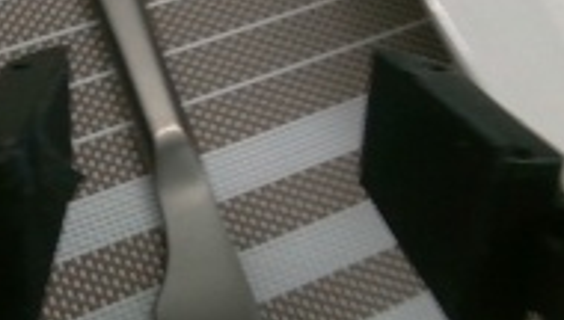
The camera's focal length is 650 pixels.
The range from the camera to the point at <72, 10> is fourteen centimetres.
The point at <250, 312> lies at roughly fourteen centimetres from the camera.
The direct distance between the point at <72, 10> and the point at <191, 309> works out to seven centimetres.
